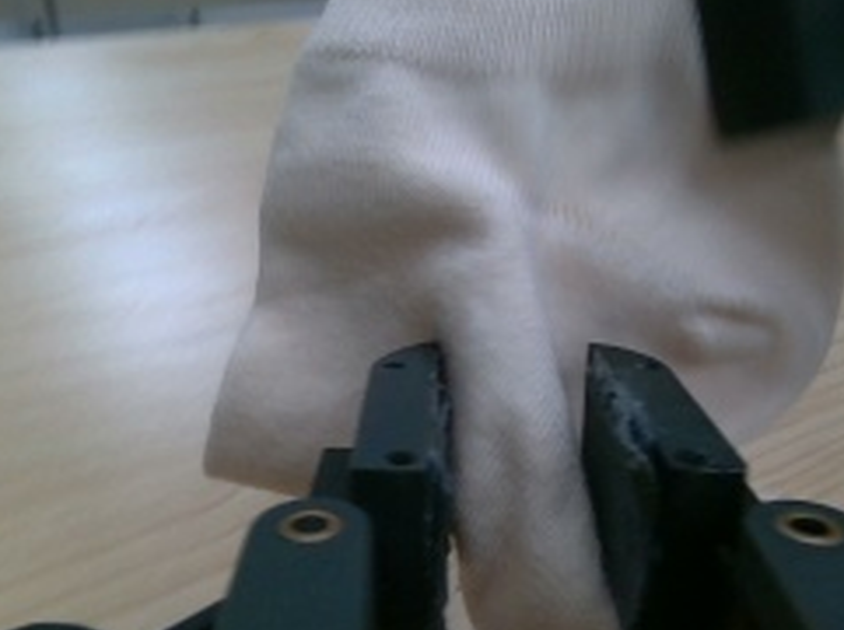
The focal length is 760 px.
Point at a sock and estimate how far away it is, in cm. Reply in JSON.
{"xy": [516, 215], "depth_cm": 10.9}
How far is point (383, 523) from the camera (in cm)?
7.6
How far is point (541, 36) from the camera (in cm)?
11.1
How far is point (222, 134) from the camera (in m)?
0.354
